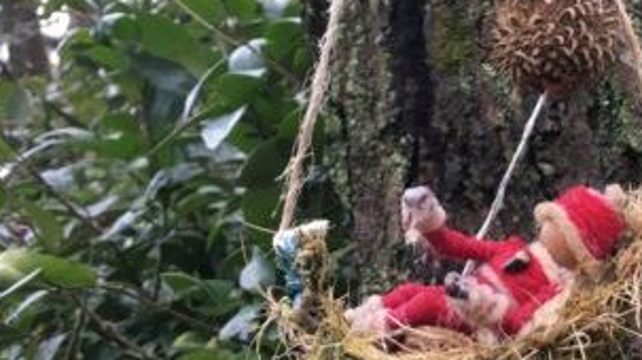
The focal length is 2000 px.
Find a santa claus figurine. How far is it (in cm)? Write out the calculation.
Pixel: (498, 267)
Edges: (348, 318), (623, 223)
Size in the image = sqrt((623 - 348)^2 + (318 - 223)^2) = 291 px
True size: about 9.3 cm
Distance = focal length * true size / size in the image = 2000 * 9.3 / 291 = 63.9 cm
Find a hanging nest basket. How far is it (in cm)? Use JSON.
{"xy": [554, 358], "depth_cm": 62.2}
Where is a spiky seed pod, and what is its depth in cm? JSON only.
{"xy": [551, 18], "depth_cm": 62.7}
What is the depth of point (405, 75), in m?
0.819
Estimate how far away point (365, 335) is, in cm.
64.6
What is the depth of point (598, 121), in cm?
78.5
